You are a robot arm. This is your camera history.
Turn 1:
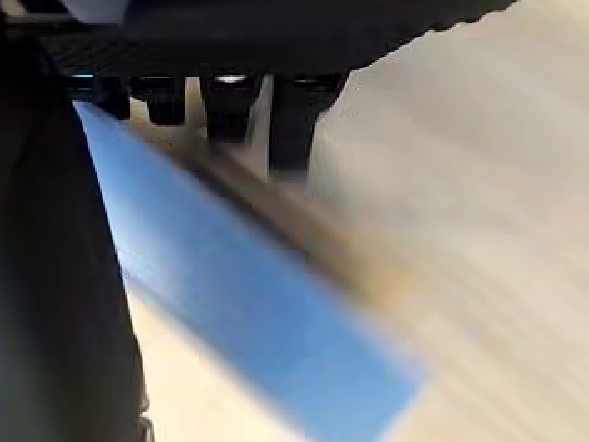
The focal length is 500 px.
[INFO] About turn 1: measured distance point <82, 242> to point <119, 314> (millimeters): 16
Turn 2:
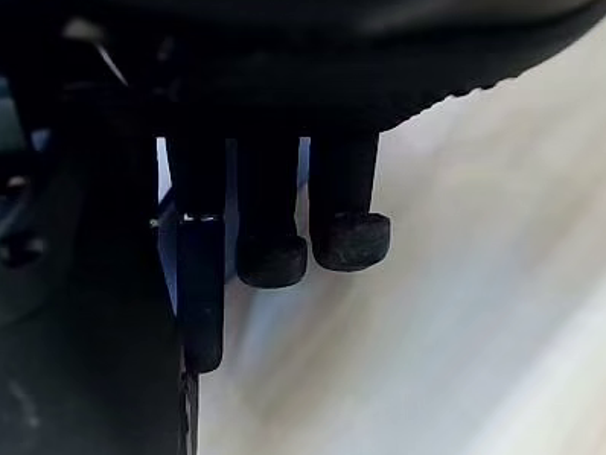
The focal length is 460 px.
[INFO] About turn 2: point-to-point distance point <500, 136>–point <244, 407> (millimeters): 110
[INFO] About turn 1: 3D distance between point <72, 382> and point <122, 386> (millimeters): 15
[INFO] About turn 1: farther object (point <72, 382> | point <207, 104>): point <207, 104>
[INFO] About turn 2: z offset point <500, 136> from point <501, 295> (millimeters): 27
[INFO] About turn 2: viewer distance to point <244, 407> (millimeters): 142
